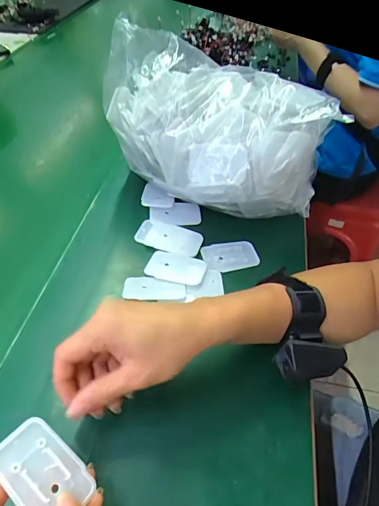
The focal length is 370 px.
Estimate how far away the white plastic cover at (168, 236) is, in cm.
47.1
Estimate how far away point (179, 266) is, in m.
0.439
